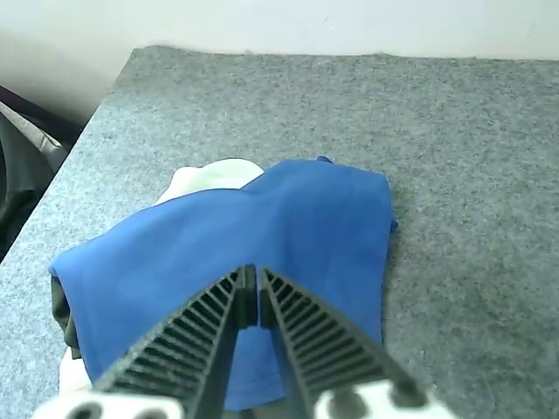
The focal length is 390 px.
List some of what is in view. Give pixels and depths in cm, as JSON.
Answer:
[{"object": "blue shirt", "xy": [263, 219], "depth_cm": 29.1}]

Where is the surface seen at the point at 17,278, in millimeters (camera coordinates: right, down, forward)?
(-293, 77, 443)

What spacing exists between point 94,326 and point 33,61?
0.61 meters

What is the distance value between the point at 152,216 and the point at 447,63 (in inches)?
15.38

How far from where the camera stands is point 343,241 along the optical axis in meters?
0.32

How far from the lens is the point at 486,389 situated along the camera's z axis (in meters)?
0.30

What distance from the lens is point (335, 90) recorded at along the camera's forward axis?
49.0 cm

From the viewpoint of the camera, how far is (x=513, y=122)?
41.7 centimetres

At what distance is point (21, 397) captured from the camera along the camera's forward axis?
37.3 centimetres

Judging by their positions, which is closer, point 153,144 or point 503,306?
point 503,306

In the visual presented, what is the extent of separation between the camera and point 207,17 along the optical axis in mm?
533

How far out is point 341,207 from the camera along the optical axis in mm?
313

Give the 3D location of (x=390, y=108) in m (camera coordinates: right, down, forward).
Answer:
(0.131, -0.118, 0.458)

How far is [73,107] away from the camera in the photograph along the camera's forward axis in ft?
2.52

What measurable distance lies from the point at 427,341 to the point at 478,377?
0.143 ft

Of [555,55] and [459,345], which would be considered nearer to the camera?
[459,345]

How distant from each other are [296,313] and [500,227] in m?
0.33

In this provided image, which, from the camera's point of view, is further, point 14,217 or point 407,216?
point 14,217
